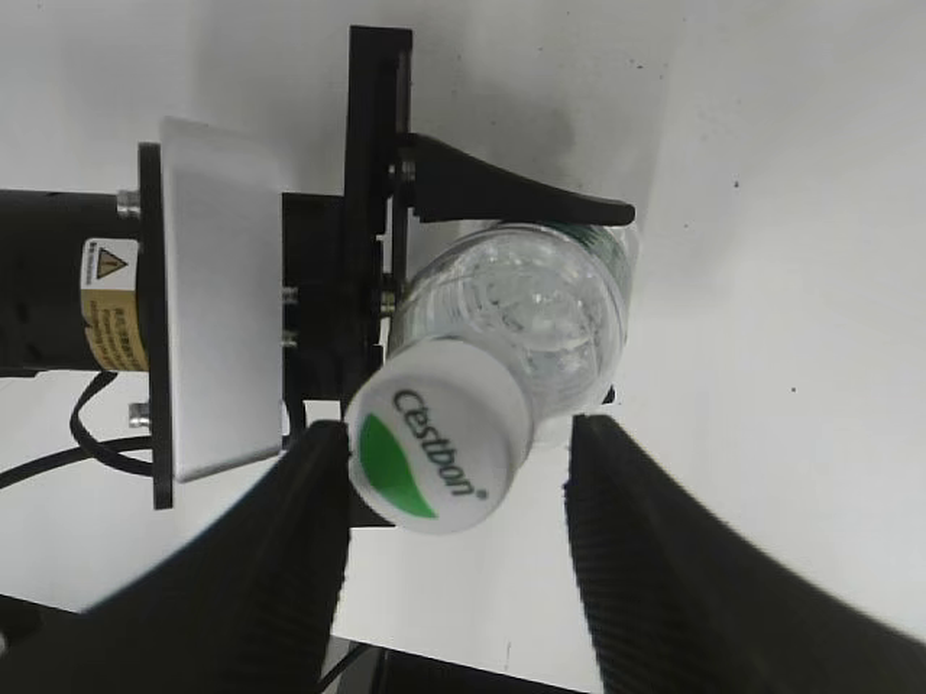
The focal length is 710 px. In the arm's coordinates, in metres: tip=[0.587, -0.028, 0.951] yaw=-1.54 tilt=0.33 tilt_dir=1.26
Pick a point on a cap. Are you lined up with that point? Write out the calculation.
Cap: at (437, 450)
Going straight down, the gripper lands at: (460, 468)
Error right in the picture ≈ -0.003 m
Error up in the picture ≈ 0.005 m
Picture right, in the arm's axes = (cos(yaw), sin(yaw)) = (cos(-1.54), sin(-1.54)) = (0.031, -1.000)
Picture up, in the arm's axes = (-sin(yaw), cos(yaw)) = (1.000, 0.031)
Move = error right · picture right + error up · picture up = -0.003 · (0.031, -1.000) + 0.005 · (1.000, 0.031) = (0.005, 0.003) m
Target = tip + move = (0.587, -0.028) + (0.005, 0.003) = (0.592, -0.025) m
Distance to move = √(0.005² + 0.003²) = 0.006 m
Lined up (within 0.02 m)? 0.006 < 0.02, so yes
